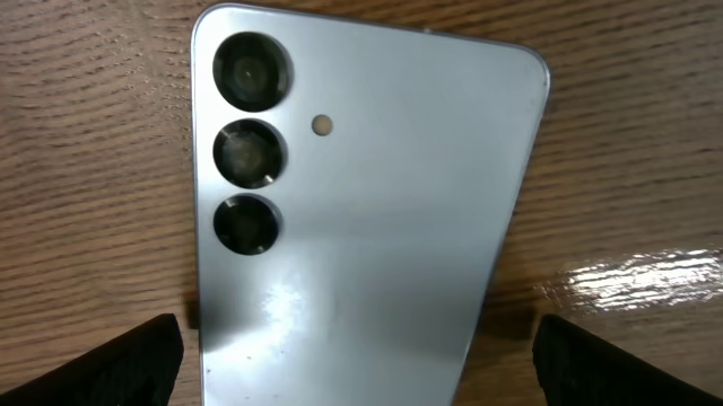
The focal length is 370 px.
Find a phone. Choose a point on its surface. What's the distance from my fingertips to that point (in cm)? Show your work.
Where the fingertips would meet: pixel (358, 333), depth ≈ 9.5 cm
Phone: pixel (367, 120), depth ≈ 7.8 cm
Forward = object depth - fingertip depth = 7.8 - 9.5 = -1.7 cm
Right of the fingertips ≈ 0.2 cm
Down from the fingertips ≈ -5.2 cm
Total distance = √(forward² + right² + down²) = √((-1.7)² + 0.2² + (-5.2)²) = 5.5 cm
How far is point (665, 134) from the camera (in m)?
0.08
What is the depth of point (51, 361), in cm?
10.9
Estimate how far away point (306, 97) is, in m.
0.08
